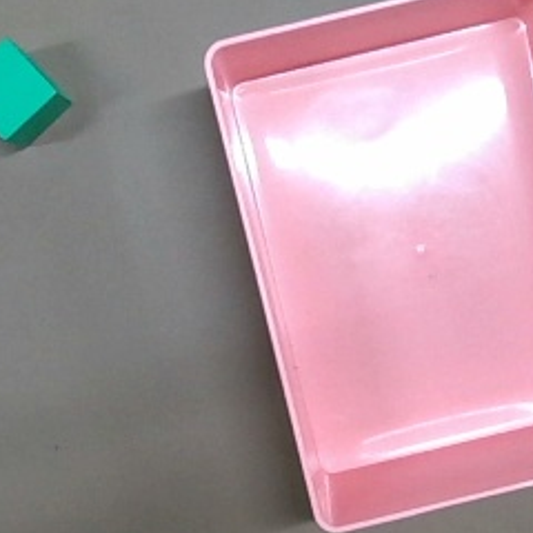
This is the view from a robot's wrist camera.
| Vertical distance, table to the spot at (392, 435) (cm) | 0.0 |
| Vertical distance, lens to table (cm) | 63.9 |
